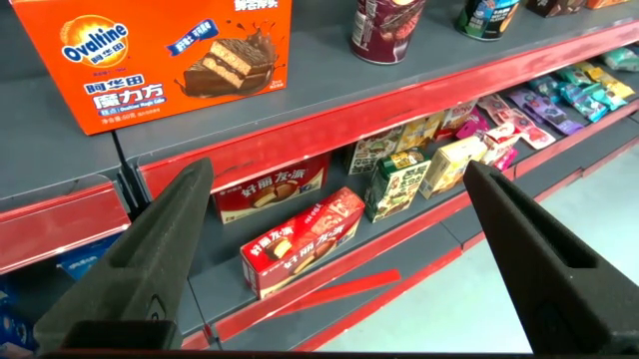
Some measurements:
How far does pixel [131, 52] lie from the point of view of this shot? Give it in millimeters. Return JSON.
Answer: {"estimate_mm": 222}
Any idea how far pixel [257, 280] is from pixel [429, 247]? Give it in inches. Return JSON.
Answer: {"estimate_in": 29.3}
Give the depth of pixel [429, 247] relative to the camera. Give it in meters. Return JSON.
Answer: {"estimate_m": 1.104}
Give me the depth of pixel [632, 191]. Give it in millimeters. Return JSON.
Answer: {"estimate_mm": 1701}
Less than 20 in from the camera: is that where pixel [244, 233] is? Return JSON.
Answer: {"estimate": false}
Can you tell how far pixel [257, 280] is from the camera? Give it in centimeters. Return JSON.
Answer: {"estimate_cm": 53.8}
